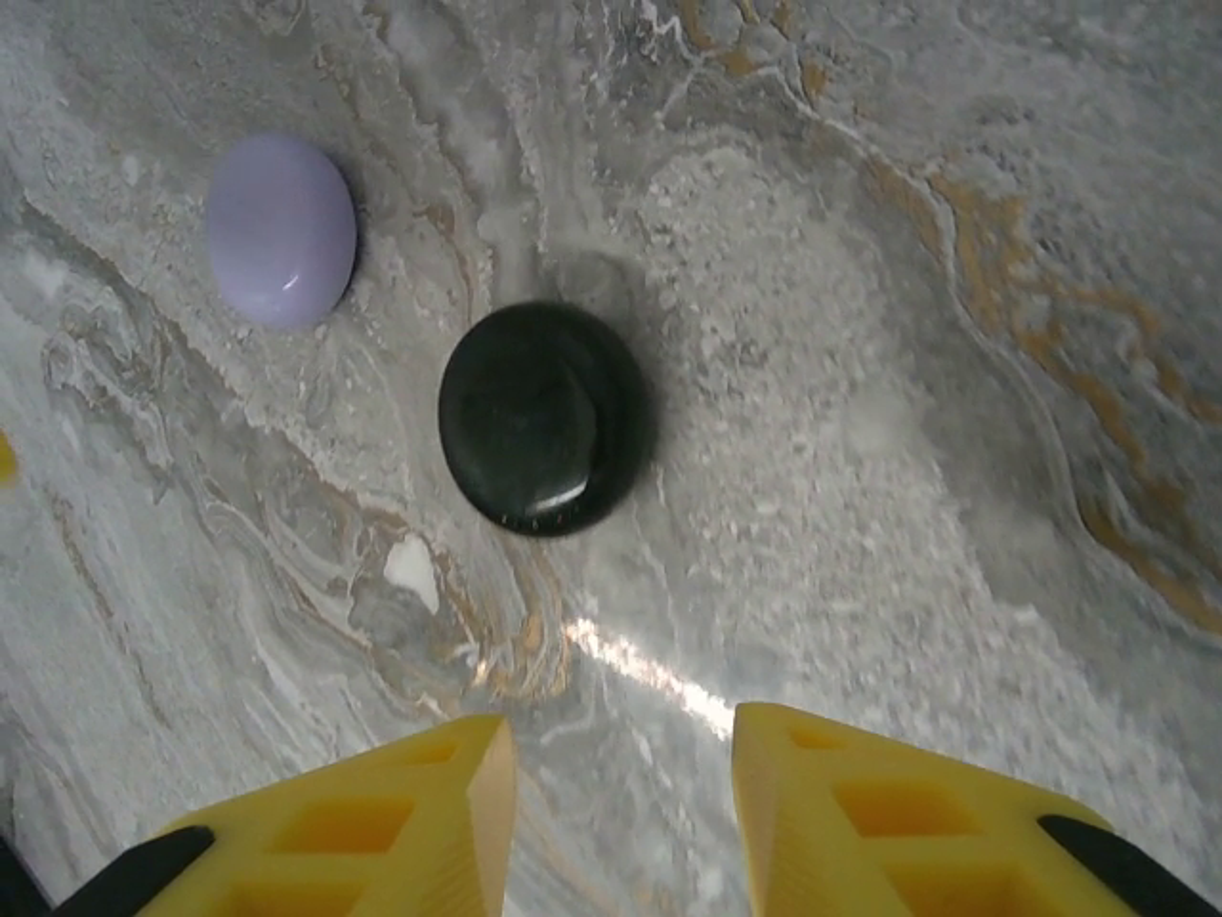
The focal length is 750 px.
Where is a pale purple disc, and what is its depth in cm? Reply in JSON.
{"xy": [281, 218], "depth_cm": 18.3}
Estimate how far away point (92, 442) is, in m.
0.293
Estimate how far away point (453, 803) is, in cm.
6.8
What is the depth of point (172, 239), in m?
0.246
